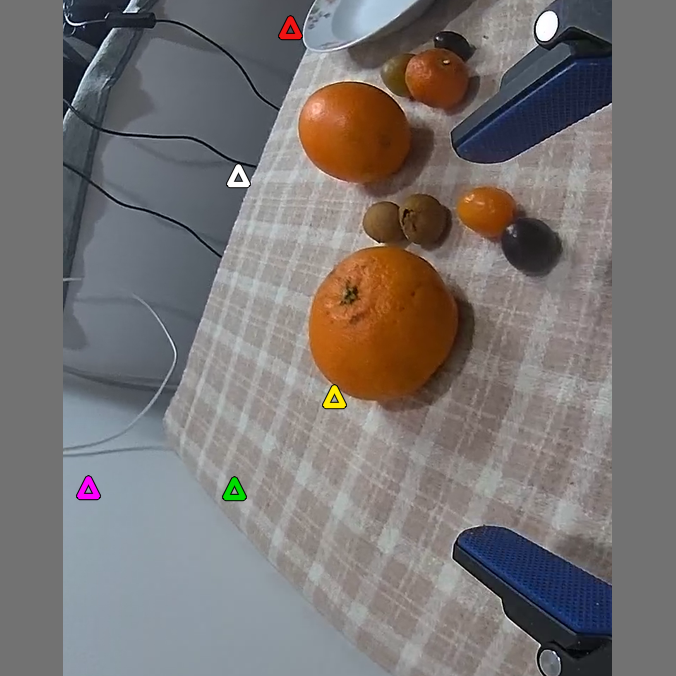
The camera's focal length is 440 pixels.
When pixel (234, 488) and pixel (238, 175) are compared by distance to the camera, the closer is pixel (234, 488).
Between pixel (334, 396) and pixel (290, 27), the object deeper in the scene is pixel (290, 27).
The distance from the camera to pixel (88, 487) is 0.265 metres.
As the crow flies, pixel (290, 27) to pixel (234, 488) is 0.649 metres.
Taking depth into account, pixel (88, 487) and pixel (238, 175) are 0.461 metres apart.
